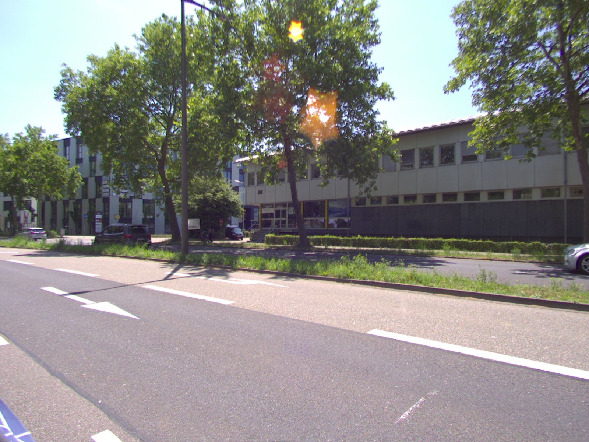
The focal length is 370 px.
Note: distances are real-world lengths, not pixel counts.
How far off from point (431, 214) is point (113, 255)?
21.8 m

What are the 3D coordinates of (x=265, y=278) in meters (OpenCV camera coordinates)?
(-0.83, 1.60, 10.57)

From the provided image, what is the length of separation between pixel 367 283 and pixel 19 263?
1492cm

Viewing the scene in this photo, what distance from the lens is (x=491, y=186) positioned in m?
24.9

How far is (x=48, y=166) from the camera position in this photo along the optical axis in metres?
48.8

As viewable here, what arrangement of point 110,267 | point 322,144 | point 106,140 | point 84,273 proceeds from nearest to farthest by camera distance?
point 84,273, point 110,267, point 322,144, point 106,140

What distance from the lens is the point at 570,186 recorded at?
2266 centimetres

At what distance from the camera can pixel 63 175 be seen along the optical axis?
5073 centimetres

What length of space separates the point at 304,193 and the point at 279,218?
15.1 feet

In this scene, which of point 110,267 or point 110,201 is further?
point 110,201

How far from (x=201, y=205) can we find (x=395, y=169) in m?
24.0

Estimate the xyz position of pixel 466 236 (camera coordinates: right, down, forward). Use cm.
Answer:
(1217, 107, 2639)

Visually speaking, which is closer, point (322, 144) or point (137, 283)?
point (137, 283)

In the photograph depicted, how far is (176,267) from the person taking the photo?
536 inches

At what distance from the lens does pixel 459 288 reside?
7970 millimetres

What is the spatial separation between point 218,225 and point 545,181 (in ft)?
112

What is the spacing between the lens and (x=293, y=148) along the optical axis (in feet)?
81.9

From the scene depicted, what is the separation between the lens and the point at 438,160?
27.2 metres

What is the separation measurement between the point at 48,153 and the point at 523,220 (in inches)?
2197

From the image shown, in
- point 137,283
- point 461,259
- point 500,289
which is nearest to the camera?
point 500,289

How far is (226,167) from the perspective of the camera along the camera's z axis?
23.5m

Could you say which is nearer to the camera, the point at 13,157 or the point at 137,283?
the point at 137,283

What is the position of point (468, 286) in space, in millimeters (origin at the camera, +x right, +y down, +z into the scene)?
(3797, 1394, 8135)
